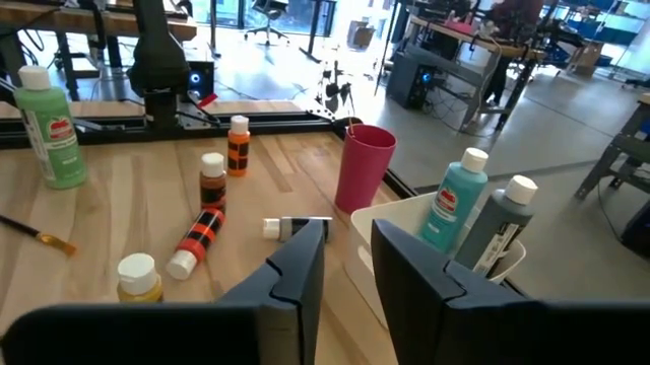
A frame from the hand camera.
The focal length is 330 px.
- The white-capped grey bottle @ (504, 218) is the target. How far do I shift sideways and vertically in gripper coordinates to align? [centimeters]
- You'd move 19.2 centimeters to the right and 11.5 centimeters down.
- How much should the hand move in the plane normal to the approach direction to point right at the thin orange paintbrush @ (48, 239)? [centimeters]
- To line the gripper up with the thin orange paintbrush @ (48, 239) in its own frame, it should move 33.3 centimeters to the left and 14.6 centimeters down.
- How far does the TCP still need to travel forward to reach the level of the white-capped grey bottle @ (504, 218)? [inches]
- Estimated 9.2 inches.
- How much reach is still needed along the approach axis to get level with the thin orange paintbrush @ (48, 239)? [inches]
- About 9.3 inches along the axis.
